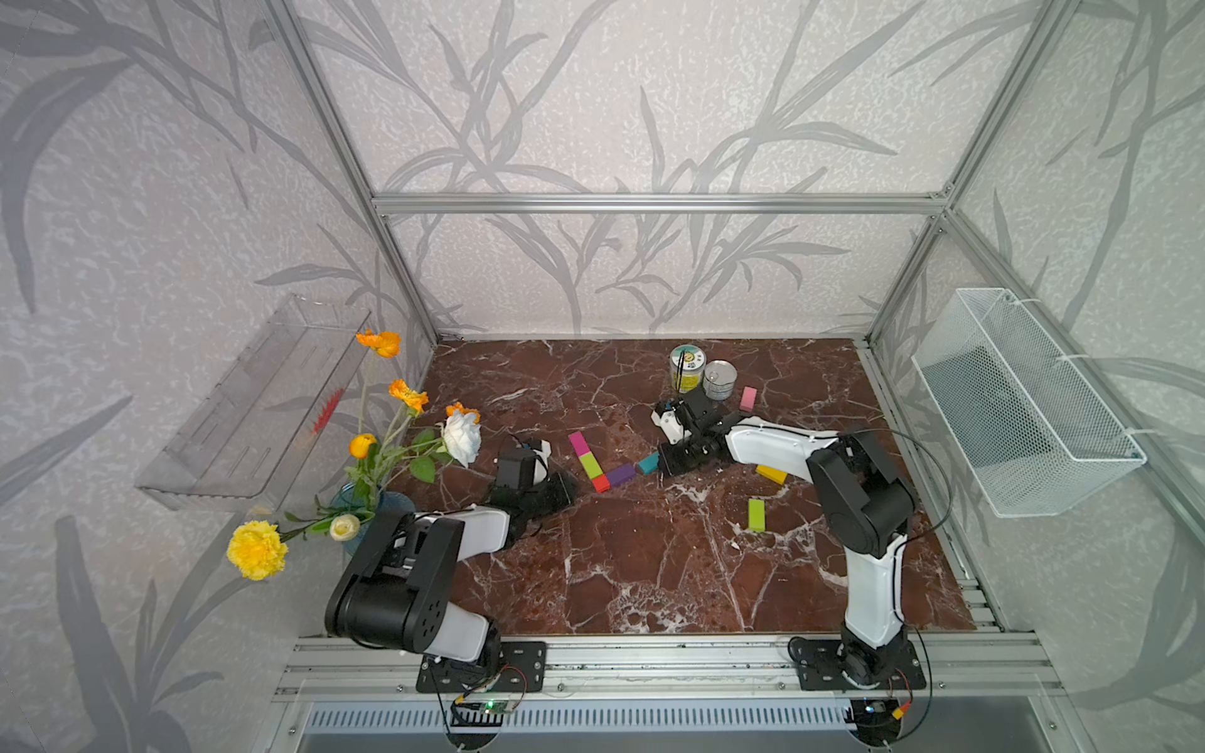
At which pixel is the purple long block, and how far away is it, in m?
(627, 472), 0.975 m
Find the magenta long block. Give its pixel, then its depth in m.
(580, 444), 1.006 m
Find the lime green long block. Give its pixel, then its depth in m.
(594, 469), 0.973 m
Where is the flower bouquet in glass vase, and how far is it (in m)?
(258, 549), 0.593 m
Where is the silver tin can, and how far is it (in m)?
(719, 378), 1.075 m
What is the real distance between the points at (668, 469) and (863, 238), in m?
0.698
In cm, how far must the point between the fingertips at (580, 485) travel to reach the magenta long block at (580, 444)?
9.8
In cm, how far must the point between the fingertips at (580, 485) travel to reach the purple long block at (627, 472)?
10.3
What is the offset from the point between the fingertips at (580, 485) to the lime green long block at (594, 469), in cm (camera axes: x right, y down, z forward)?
2.7, -2.6, 3.0
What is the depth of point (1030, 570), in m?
0.796
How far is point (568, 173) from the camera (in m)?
0.935
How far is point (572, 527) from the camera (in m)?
0.907
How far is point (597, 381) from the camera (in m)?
1.143
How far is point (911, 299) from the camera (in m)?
1.124
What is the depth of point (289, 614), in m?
0.759
